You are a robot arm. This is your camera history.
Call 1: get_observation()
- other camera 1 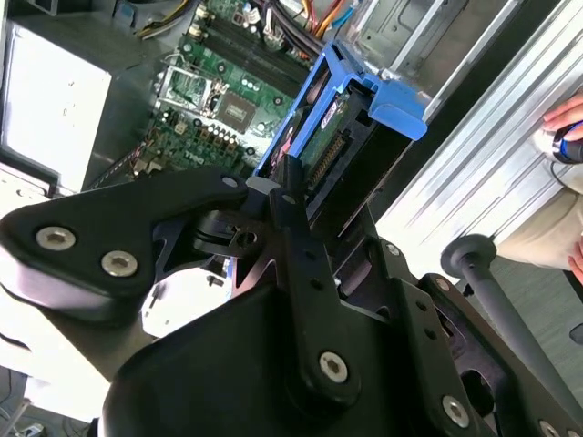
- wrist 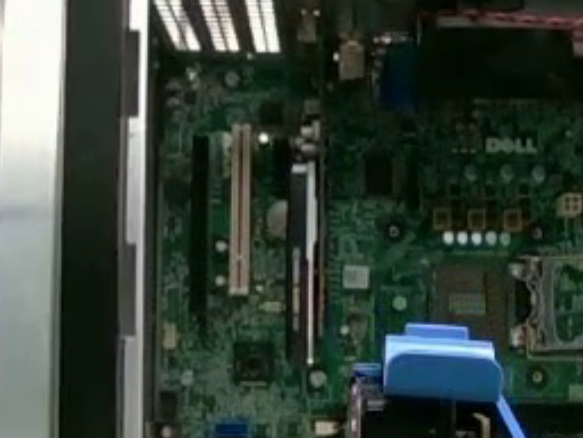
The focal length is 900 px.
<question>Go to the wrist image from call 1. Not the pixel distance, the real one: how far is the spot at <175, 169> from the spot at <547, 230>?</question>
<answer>Best guess: 7.6 in.</answer>
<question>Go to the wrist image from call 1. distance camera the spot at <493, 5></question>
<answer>Close to 13.2 in.</answer>
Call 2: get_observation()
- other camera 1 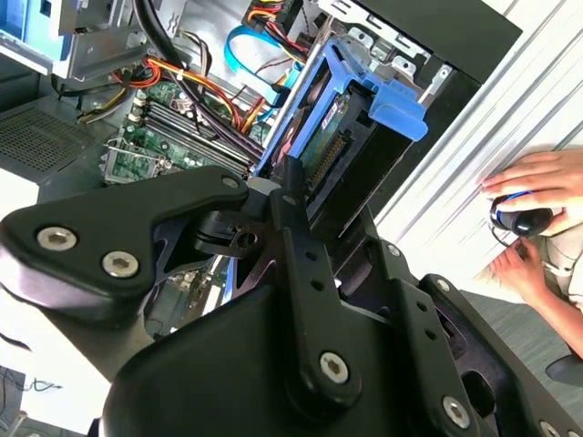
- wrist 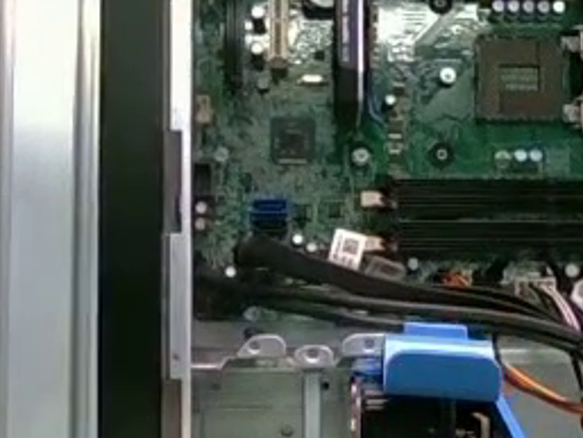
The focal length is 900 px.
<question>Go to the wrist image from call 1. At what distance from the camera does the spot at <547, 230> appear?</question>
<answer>About 18.1 in.</answer>
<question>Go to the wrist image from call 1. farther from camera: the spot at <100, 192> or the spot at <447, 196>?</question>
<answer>The spot at <447, 196>, by depth.</answer>
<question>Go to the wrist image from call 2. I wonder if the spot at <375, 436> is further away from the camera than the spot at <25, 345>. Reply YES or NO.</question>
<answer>NO.</answer>
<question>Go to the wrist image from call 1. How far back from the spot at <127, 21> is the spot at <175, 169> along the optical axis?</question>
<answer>About 5.6 in further away.</answer>
